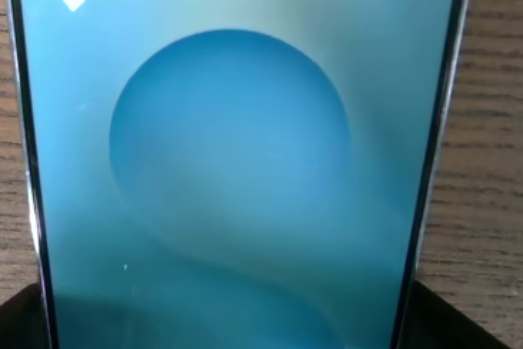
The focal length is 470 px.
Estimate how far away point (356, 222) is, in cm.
8.0
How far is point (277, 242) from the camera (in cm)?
8.0
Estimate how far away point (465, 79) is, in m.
0.084
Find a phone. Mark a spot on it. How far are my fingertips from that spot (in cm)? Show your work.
Where the fingertips would meet: pixel (219, 308), depth ≈ 9.5 cm
Phone: pixel (237, 13), depth ≈ 6.8 cm
Ahead = object depth − fingertip depth = 6.8 − 9.5 = -2.7 cm
Right of the fingertips ≈ 0.3 cm
Down from the fingertips ≈ -5.3 cm
Total distance = √(ahead² + right² + down²) = √((-2.7)² + 0.3² + (-5.3)²) = 6.0 cm
